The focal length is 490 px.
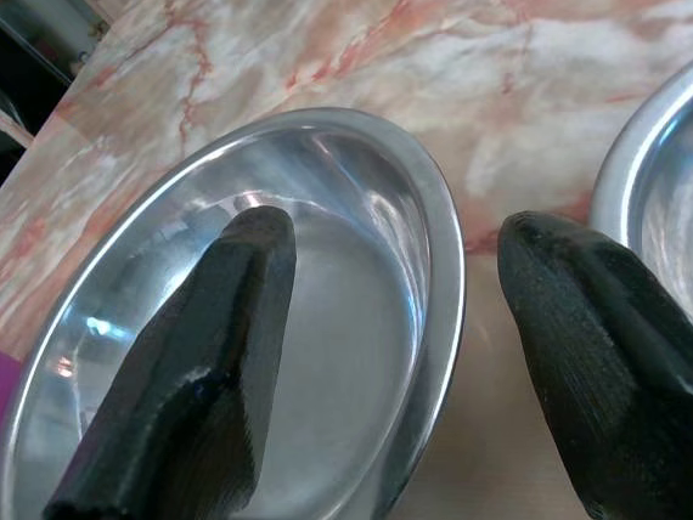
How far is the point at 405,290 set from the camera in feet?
0.503

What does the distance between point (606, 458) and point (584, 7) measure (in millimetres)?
204

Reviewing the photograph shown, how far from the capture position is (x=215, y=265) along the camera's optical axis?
0.071 meters

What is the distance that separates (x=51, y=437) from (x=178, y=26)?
0.586 meters

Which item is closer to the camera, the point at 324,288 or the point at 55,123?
the point at 324,288

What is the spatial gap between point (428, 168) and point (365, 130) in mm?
31

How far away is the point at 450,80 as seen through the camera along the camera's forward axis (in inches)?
8.78

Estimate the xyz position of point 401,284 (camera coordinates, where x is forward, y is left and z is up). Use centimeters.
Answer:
(15.5, -1.7, -0.8)

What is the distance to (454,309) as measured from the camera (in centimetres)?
9.7

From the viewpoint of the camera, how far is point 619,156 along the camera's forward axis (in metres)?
0.110

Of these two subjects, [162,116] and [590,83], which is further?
[162,116]

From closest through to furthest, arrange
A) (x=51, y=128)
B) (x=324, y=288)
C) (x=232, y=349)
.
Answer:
(x=232, y=349), (x=324, y=288), (x=51, y=128)

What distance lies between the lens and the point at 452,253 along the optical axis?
0.107 meters

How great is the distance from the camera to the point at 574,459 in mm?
75

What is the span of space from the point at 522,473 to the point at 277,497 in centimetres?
7.1

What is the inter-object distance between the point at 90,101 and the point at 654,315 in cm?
71.3

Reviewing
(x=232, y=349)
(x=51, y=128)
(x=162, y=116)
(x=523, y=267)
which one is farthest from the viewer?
(x=51, y=128)

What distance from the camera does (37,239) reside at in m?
0.397

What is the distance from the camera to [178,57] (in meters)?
0.510

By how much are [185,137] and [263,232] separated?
29.9cm

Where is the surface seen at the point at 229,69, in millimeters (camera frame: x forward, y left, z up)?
(392, 97, 156)

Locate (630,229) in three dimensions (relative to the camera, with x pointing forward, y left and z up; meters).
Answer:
(0.096, -0.055, 0.006)

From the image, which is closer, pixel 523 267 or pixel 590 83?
pixel 523 267
